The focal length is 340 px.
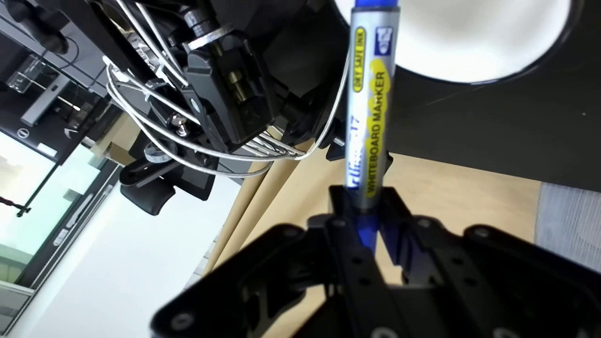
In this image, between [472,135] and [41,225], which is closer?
[472,135]

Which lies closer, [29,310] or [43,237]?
[29,310]

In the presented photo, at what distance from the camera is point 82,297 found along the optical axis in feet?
8.862

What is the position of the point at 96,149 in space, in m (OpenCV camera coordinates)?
(-1.410, -0.144, 2.354)

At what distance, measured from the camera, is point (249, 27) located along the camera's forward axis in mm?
278

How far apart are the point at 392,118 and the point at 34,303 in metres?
3.351

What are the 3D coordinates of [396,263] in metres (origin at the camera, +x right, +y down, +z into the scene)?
(0.038, 0.037, 0.139)

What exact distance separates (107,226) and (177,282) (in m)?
0.785

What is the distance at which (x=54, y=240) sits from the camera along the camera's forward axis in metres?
2.865

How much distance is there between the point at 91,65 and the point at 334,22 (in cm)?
223.8

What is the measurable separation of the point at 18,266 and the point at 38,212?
0.453m

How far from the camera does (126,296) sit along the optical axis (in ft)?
9.401

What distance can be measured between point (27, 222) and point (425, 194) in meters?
3.310

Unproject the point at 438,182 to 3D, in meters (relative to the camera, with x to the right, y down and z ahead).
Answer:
(0.232, 0.020, 0.587)

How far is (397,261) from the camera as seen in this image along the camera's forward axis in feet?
0.451

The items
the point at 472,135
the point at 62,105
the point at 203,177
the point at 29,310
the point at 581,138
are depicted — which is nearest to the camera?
the point at 581,138

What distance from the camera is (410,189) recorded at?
62.3 cm

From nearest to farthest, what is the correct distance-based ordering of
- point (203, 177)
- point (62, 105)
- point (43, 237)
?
point (203, 177) < point (62, 105) < point (43, 237)

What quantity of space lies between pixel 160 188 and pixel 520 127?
141.6cm

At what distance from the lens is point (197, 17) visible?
232 millimetres

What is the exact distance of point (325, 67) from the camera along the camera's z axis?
397 millimetres

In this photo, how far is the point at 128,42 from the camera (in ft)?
1.189

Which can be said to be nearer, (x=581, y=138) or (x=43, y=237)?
(x=581, y=138)
